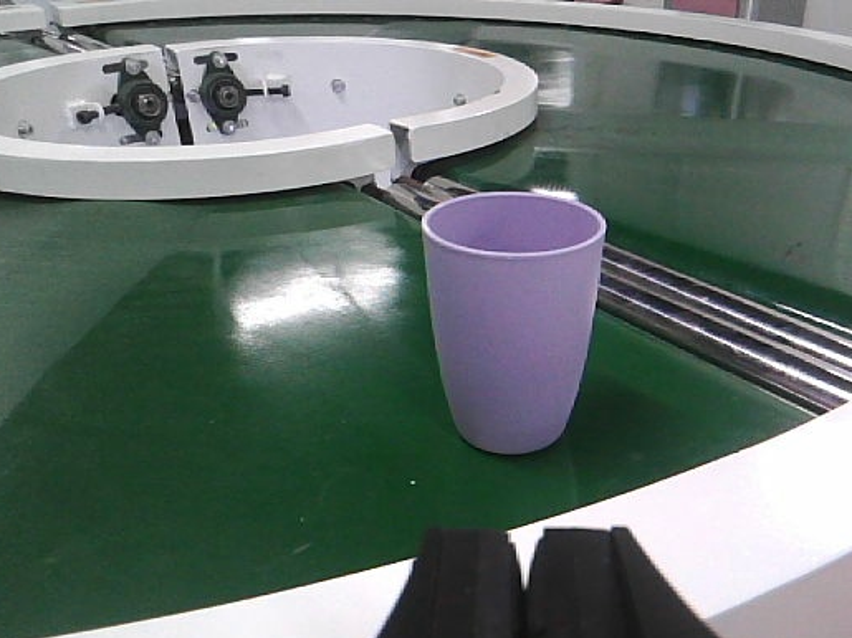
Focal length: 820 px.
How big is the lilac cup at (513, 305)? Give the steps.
Actual size ~ 12.0 cm
Endpoints: (513, 192), (513, 455)
Size in the image = 455 - 192 = 263 px
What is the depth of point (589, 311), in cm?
34.7
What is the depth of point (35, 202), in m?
0.661
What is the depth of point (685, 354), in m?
0.461
